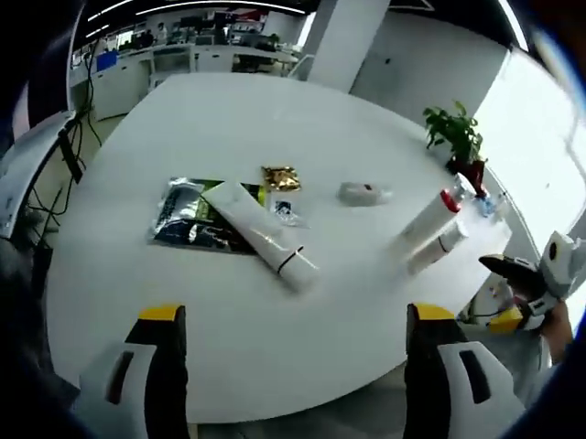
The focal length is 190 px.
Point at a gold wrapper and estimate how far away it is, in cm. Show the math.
Pixel: (281, 178)
Edges: (264, 178), (298, 178)
Size in pixels = 298 - 264 = 34 px
True size ≈ 6.1 cm
Depth = focal length · true size / size in pixels = 190 · 6.1 / 34 = 34.1 cm
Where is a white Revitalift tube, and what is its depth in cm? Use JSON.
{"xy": [259, 228], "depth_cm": 23.5}
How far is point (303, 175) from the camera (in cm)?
35.5
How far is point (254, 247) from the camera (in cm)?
22.8
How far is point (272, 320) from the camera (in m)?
0.19
